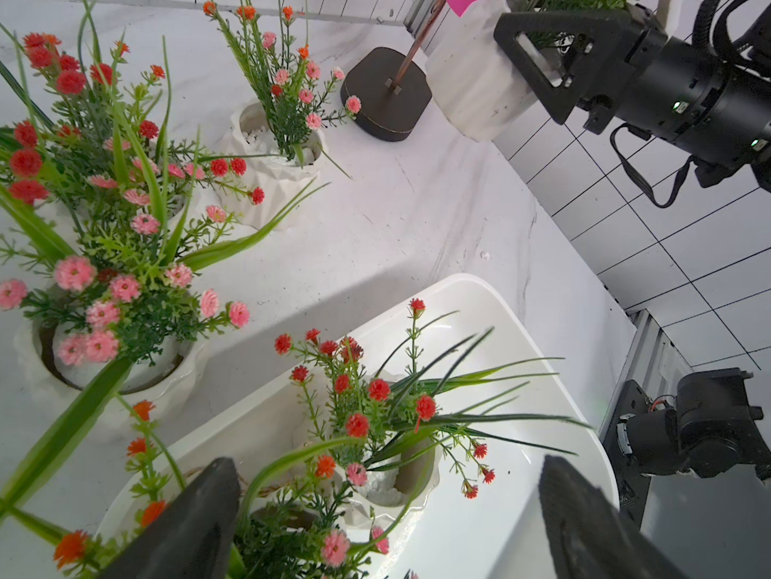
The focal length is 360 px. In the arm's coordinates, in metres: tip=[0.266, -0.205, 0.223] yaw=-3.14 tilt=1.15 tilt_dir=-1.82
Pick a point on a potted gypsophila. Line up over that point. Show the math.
Potted gypsophila: pixel (483, 94)
Where the gripper would land: (276, 501)
Offset right in the image ~ 0.097 m
Offset up in the image ~ 0.254 m
Image right, in the arm's axes = (cos(yaw), sin(yaw)) = (cos(-3.14), sin(-3.14)) = (-1.000, -0.002)
Image up, in the arm's axes = (-sin(yaw), cos(yaw)) = (0.002, -1.000)
Move = offset right * image right + offset up * image up = 0.097 * (-1.000, -0.002) + 0.254 * (0.002, -1.000) = (-0.096, -0.254) m
Target = tip + move = (0.266, -0.205) + (-0.096, -0.254) = (0.170, -0.459) m
Distance to move = sqrt((-0.096)**2 + (-0.254)**2) = 0.272 m
Already lined up (within 0.02 m)? 0.272 >= 0.02, so no
